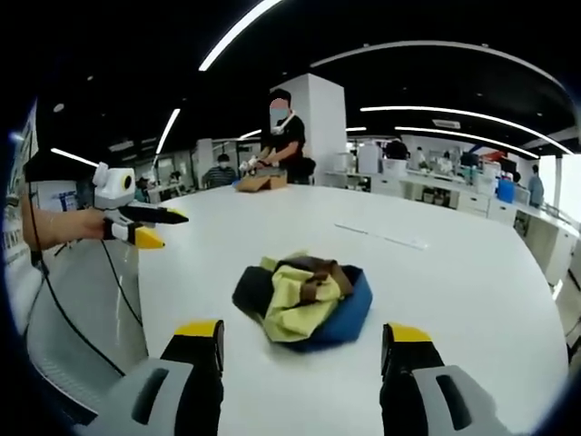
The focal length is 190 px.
Estimate how far from the lens the spot at (329, 153) is. (in cm)

311.7

Give the depth of the white table located at (454, 273) relative to the camera. (in cm)

28.8

Say the depth of the garment located at (304, 304). (in cm)

21.3

Tell me the distance from the viewpoint to the spot at (192, 331). (in cm)

8.0

Who is nearer to the camera, the spot at (338, 137) or the spot at (308, 209)?

spot at (308, 209)

Give me the depth of the spot at (165, 280). (in cm)

34.5

Hey, which is nearer the camera, the spot at (349, 273) or the spot at (278, 372)?

spot at (278, 372)

